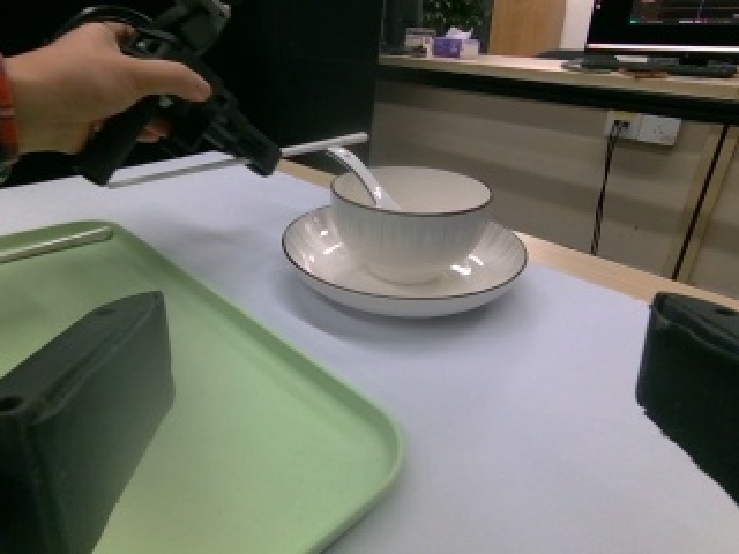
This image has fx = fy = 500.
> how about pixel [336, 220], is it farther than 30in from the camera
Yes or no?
no
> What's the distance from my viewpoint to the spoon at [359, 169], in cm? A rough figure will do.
The z-distance from the camera to the spoon at [359, 169] is 38cm.
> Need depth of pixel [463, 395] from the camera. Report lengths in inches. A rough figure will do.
The depth of pixel [463, 395] is 11in.
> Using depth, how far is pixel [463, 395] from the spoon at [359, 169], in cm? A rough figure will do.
A string stretched from pixel [463, 395] to the spoon at [359, 169] would measure 19cm.
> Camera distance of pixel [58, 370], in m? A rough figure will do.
The range from the camera to pixel [58, 370] is 0.06m.
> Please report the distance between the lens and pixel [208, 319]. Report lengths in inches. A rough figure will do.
Pixel [208, 319] appears at a camera distance of 13in.
